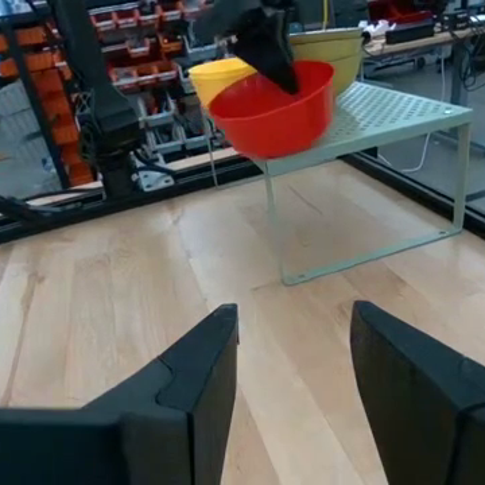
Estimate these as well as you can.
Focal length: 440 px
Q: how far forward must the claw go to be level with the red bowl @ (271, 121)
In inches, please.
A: ~11.5in.
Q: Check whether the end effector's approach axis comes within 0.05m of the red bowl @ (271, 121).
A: Yes.
